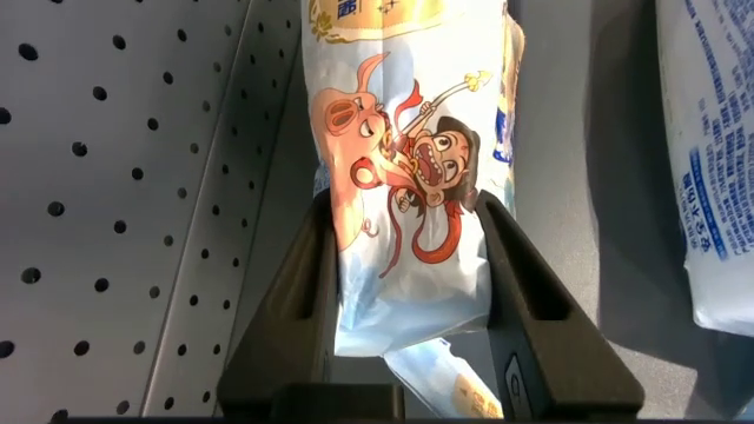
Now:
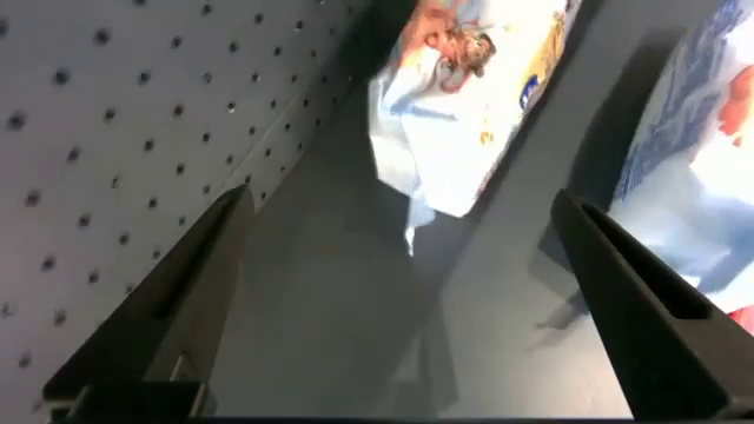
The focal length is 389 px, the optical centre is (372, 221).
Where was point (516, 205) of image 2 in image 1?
hidden
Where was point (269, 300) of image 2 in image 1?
out of view
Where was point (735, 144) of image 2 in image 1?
out of view
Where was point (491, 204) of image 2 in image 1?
hidden
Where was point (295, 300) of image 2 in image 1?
out of view
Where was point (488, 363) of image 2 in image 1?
out of view
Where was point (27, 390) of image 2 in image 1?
out of view
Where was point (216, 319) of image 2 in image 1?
on the gripper
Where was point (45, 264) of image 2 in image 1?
out of view
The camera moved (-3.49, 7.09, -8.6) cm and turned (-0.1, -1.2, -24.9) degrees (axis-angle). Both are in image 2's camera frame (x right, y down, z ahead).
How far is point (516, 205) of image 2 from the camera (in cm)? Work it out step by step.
Same point in image 1: hidden, so can't triangulate
Depth by eye ≈ 25.7 cm
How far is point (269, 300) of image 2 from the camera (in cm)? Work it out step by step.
Same point in image 1: out of view, so can't triangulate
Depth by eye ≈ 27.1 cm
